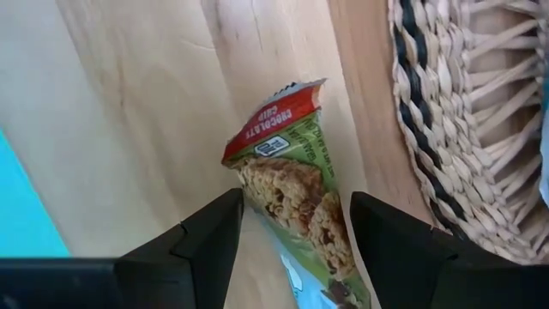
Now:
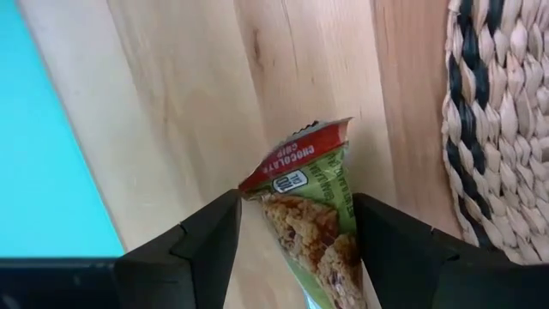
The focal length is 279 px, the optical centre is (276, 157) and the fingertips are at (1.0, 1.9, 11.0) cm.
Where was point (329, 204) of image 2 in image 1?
[313, 164]
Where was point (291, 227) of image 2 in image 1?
[279, 190]
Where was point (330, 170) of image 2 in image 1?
[309, 132]
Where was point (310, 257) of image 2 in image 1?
[300, 219]
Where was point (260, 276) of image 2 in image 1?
[240, 265]
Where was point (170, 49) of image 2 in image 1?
[122, 20]
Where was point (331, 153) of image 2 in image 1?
[306, 118]
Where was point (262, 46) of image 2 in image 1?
[224, 21]
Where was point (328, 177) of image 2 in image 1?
[309, 138]
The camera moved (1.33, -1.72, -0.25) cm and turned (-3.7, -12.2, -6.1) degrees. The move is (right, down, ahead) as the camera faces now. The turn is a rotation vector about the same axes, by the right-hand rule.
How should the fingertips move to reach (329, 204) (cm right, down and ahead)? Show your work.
In image 1: (313, 164)
Lens distortion: small
With the camera's turn undone = (313, 164) rotated by (3.7, 12.2, 6.1) degrees = (376, 153)
Disparity in y = 153 - 204 = -51 px
Pixels from centre = 153 - 157 = -4 px
Depth = (focal length · move down - pixels from centre · move ahead) / disparity = (279 · (-1.72) - (-4) · (-0.25)) / (-51) = (-479.88 - 1) / (-51) = -480.88 / (-51) = 9.4 cm
Right of the camera = (x - centre x) · depth / focal length = (329 - 276) · 9.4 / 279 = 1.8 cm
Down from the camera = (y - centre y) · depth / focal length = (204 - 157) · 9.4 / 279 = 1.6 cm
Offset = (right, down, depth) - fingertips = (1.8, 1.6, 9.4) - (1.0, 1.9, 11.0) = (0.8, -0.3, -1.6) cm
Between the fingers? yes
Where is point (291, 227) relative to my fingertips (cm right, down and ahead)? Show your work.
In image 1: (279, 190)
Lens distortion: small
With the camera's turn undone = (279, 190) rotated by (3.7, 12.2, 6.1) degrees = (337, 176)
Disparity in y = 176 - 227 = -51 px
Pixels from centre = 176 - 157 = 19 px
Depth = (focal length · move down - pixels from centre · move ahead) / disparity = (279 · (-1.72) - 19 · (-0.25)) / (-51) = (-479.88 - (-4.75)) / (-51) = -475.13 / (-51) = 9.3 cm
Right of the camera = (x - centre x) · depth / focal length = (291 - 276) · 9.3 / 279 = 0.5 cm
Down from the camera = (y - centre y) · depth / focal length = (227 - 157) · 9.3 / 279 = 2.3 cm
Offset = (right, down, depth) - fingertips = (0.5, 2.3, 9.3) - (1.0, 1.9, 11.0) = (-0.5, 0.4, -1.7) cm
Between the fingers? yes
